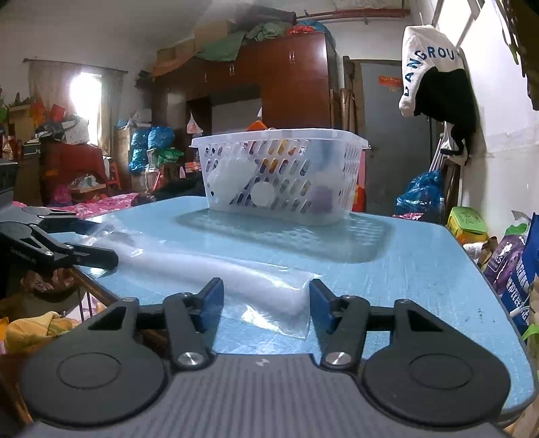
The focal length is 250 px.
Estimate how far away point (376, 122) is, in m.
2.401
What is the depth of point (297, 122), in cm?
248.9
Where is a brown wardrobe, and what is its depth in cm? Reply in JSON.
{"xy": [290, 72], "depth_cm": 236.7}
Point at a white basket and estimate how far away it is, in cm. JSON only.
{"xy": [302, 174], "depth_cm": 32.4}
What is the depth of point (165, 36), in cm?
303.5
